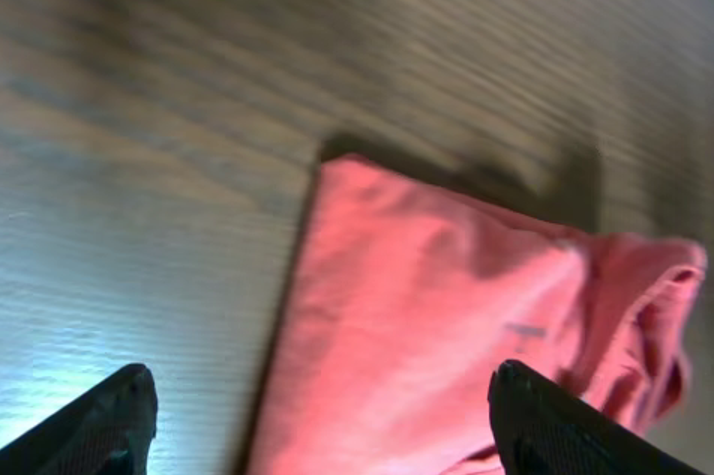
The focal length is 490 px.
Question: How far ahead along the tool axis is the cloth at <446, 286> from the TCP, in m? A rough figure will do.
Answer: 0.09

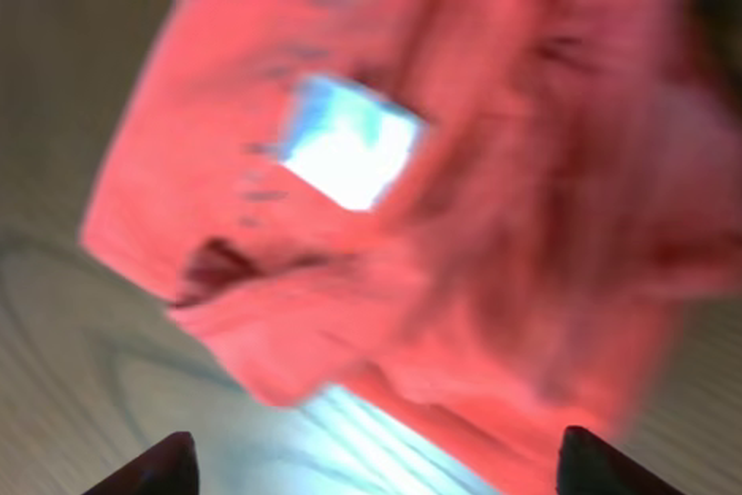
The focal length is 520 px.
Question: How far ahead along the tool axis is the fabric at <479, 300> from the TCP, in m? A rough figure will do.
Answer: 0.09

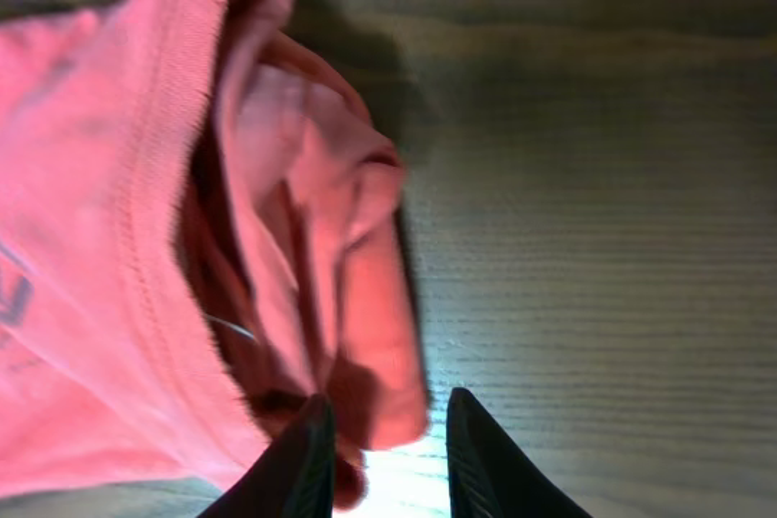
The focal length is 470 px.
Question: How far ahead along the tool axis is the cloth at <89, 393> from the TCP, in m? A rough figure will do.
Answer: 0.08

